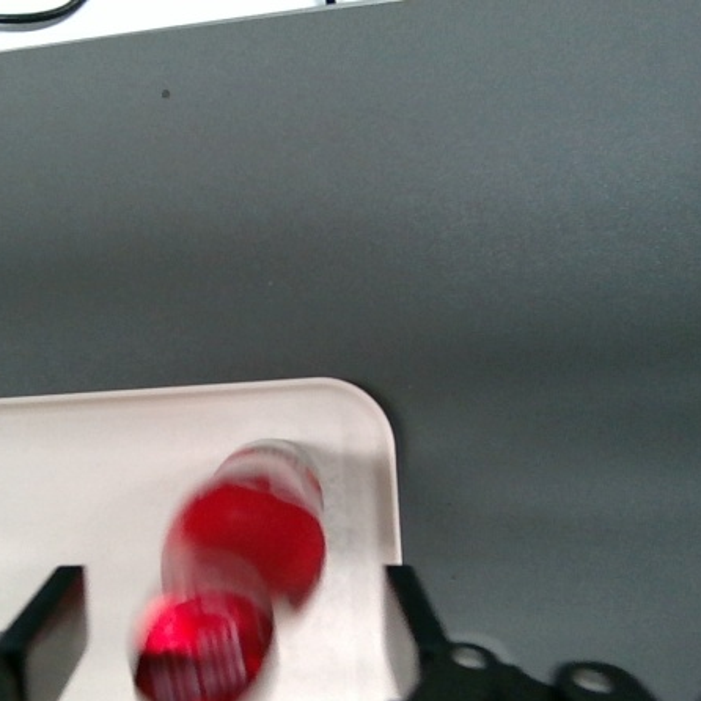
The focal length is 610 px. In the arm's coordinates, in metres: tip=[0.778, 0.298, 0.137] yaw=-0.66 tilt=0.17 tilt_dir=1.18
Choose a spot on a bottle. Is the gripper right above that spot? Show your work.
Bottle: at (245, 538)
Going straight down, the gripper lands at: (226, 586)
Gap right in the picture ≈ 0.004 m
Gap up in the picture ≈ 0.009 m
Picture right, in the arm's axes = (cos(yaw), sin(yaw)) = (cos(-0.66), sin(-0.66)) = (0.790, -0.613)
Picture up, in the arm's axes = (-sin(yaw), cos(yaw)) = (0.613, 0.790)
Move = gap right × picture right + gap up × picture up = 0.004 × (0.790, -0.613) + 0.009 × (0.613, 0.790) = (0.009, 0.005) m
Target = tip + move = (0.778, 0.298) + (0.009, 0.005) = (0.787, 0.303) m
Distance to move = √(0.009² + 0.005²) = 0.010 m
Lined up (within 0.02 m)? 0.010 < 0.02, so yes
